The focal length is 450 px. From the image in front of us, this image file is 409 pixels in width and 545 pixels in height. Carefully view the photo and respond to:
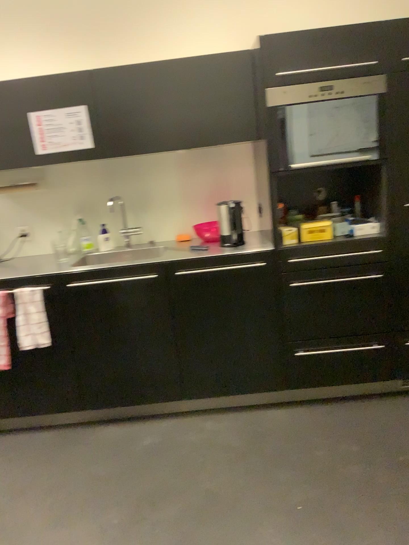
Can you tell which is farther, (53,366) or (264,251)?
(53,366)

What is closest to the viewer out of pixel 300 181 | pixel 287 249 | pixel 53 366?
pixel 287 249

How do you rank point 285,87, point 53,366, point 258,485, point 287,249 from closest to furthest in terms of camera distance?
point 258,485
point 285,87
point 287,249
point 53,366

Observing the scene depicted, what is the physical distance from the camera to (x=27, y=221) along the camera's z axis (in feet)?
9.44

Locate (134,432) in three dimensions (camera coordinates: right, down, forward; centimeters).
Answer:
(-37, 88, 242)

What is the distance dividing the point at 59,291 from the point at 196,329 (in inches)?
28.7

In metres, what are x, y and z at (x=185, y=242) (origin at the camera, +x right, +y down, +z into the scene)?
(-0.11, -0.15, 2.83)

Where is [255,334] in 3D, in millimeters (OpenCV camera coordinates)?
(274, 356, 2391)

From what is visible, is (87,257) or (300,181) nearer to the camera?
(87,257)

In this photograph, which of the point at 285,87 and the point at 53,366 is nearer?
the point at 285,87

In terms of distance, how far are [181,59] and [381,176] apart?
1175 millimetres

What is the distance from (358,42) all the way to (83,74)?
53.4 inches

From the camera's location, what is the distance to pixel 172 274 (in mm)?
2309

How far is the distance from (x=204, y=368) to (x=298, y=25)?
1.98 m

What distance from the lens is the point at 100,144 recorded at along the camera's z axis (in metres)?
2.43

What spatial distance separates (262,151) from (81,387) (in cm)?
160

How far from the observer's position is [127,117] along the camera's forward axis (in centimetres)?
238

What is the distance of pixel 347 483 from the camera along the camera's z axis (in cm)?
188

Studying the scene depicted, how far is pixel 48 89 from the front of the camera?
7.66 ft

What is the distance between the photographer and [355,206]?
244 cm

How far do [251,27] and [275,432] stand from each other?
2.23 metres

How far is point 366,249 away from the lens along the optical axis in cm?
230

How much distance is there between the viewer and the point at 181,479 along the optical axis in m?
2.01
